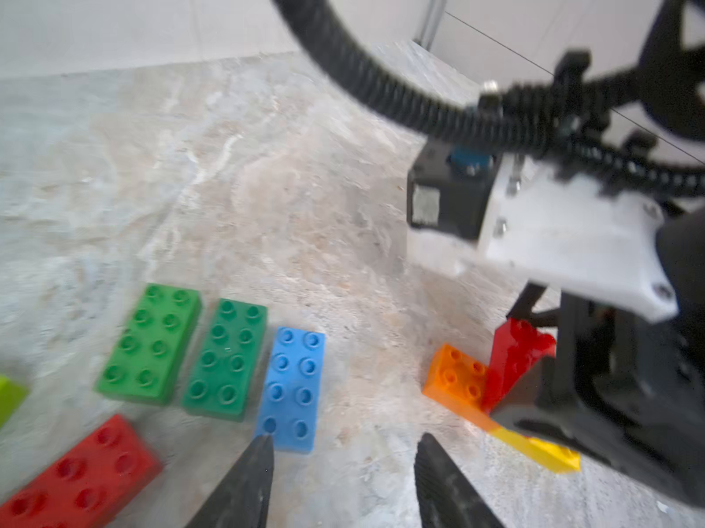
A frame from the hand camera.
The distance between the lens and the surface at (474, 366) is 19.3 cm.
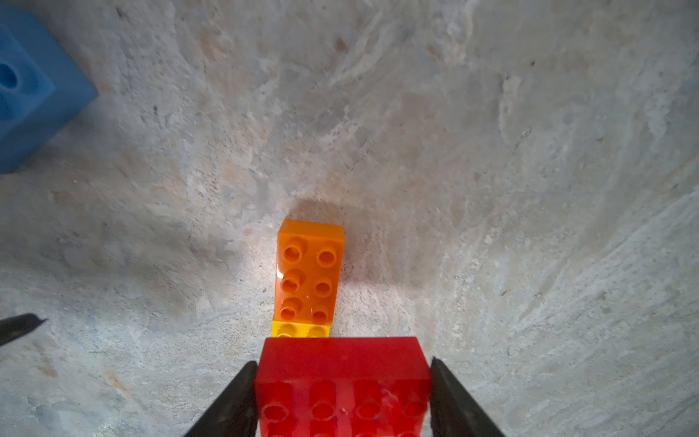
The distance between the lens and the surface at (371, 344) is 9.1 cm.
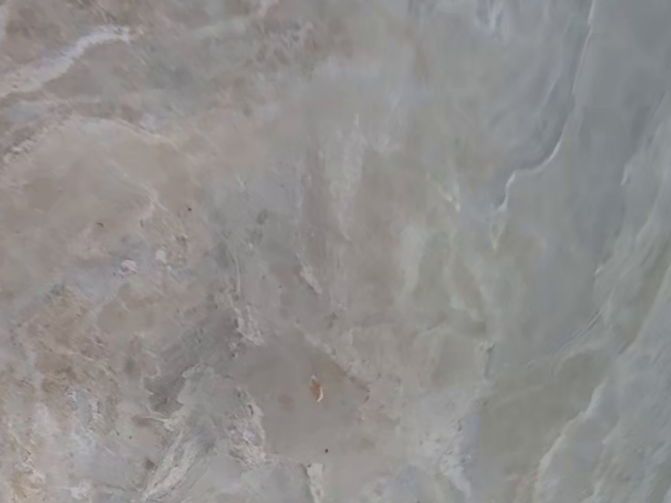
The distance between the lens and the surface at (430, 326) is 34.5 cm.
